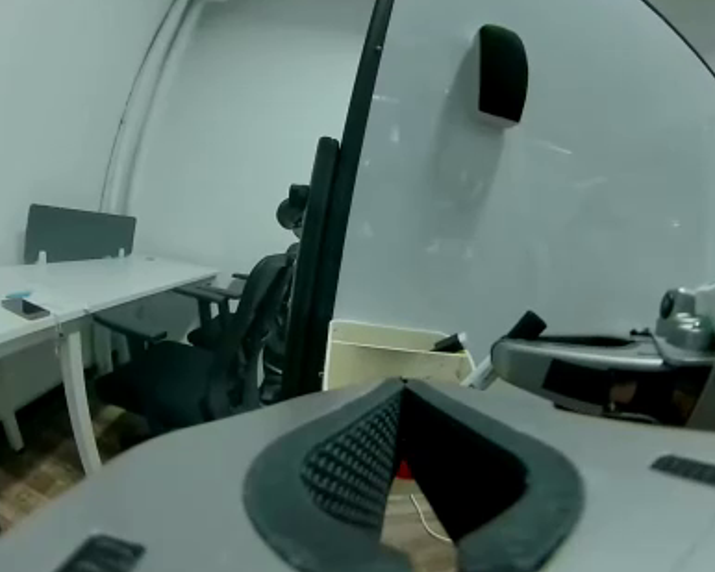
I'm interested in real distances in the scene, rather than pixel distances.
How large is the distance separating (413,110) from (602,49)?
0.360m

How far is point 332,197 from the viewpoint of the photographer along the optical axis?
25.0cm

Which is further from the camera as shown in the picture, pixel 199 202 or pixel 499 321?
pixel 199 202

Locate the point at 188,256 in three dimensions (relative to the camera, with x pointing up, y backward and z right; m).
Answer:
(0.173, -1.802, -1.158)

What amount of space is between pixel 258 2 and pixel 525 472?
2752 millimetres

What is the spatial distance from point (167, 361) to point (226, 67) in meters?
1.913

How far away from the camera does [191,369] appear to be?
3.507 feet

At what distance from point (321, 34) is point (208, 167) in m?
1.267

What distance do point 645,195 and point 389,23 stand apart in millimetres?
439

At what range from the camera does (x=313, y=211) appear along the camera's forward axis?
0.246m

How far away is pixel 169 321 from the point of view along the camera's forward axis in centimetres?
145.2

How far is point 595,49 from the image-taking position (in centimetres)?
23.2

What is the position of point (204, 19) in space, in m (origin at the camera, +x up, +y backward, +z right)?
(1.972, -1.483, -1.282)

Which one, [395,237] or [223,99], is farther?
[223,99]

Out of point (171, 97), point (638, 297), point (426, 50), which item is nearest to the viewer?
point (426, 50)

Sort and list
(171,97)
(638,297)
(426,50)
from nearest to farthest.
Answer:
(426,50)
(638,297)
(171,97)

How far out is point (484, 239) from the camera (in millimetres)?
268

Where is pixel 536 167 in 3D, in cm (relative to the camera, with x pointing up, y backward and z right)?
(13.1, -25.7, 20.1)

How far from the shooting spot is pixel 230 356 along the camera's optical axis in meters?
0.931

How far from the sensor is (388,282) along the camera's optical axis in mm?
271

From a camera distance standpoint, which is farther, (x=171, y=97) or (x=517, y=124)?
(x=171, y=97)

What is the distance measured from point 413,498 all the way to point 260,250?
5.941ft

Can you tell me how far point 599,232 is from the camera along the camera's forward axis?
0.277 m
